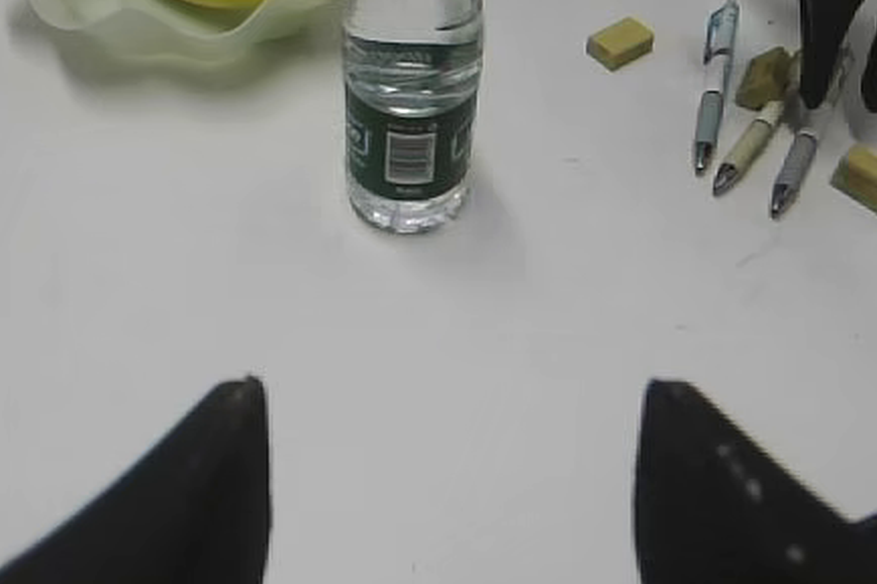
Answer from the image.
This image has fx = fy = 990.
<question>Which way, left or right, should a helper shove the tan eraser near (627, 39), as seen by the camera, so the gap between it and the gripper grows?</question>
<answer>right</answer>
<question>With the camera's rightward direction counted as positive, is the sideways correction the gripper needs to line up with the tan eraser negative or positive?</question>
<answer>positive</answer>
